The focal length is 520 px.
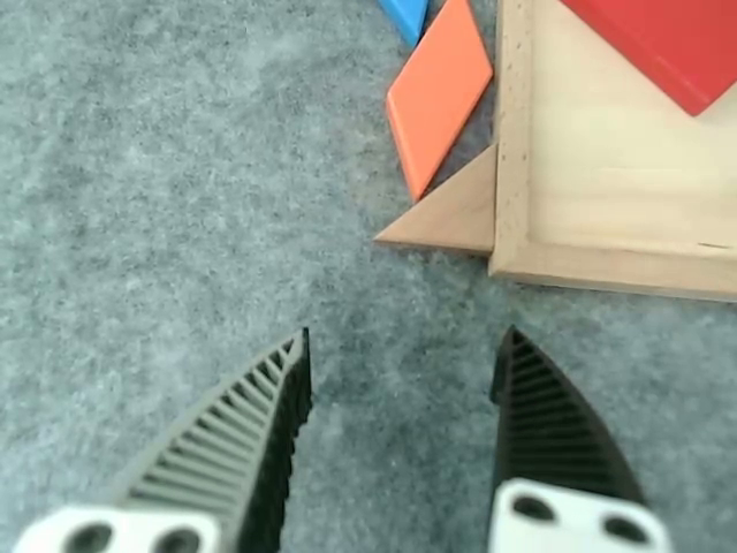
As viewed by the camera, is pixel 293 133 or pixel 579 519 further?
pixel 293 133

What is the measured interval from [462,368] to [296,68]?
10.0 cm

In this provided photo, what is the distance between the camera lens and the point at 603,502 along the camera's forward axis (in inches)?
2.95

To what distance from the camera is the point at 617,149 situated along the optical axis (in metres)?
0.148

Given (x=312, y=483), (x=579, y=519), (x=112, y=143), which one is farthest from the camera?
(x=112, y=143)

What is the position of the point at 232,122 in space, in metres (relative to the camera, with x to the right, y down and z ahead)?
(-0.036, -0.043, 0.152)

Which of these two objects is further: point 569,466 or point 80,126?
point 80,126

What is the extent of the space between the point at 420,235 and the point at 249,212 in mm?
48

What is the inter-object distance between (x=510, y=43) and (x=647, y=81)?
0.136ft

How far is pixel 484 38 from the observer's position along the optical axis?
0.535ft

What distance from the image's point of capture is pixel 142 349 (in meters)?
0.134

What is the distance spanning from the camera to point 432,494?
5.07 inches

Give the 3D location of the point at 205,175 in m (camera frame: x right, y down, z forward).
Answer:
(-0.042, -0.027, 0.148)

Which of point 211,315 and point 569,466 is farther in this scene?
point 211,315

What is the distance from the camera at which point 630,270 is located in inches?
5.36

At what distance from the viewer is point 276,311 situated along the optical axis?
5.43 inches

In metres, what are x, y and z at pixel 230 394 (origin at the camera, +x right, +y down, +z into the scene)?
(-0.024, 0.024, 0.100)

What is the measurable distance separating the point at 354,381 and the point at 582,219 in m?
0.076

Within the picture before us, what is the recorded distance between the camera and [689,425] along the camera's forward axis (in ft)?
0.439

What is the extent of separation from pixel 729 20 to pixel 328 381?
0.153 meters

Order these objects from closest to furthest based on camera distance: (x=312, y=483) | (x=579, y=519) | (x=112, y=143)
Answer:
(x=579, y=519)
(x=312, y=483)
(x=112, y=143)

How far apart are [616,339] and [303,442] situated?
8.5 centimetres

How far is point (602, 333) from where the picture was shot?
0.138 meters
